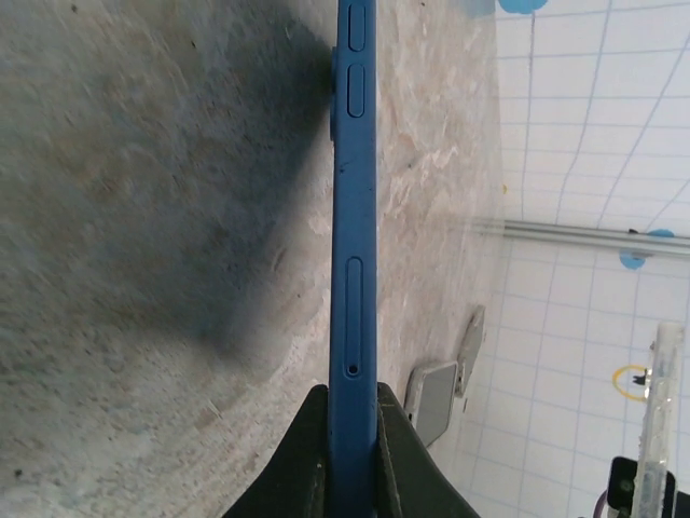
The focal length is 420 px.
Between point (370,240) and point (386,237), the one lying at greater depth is point (386,237).
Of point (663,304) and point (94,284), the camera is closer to point (94,284).
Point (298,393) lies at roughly 16 cm from the camera.
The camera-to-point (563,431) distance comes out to 85 cm.
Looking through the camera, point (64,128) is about 7 cm away.
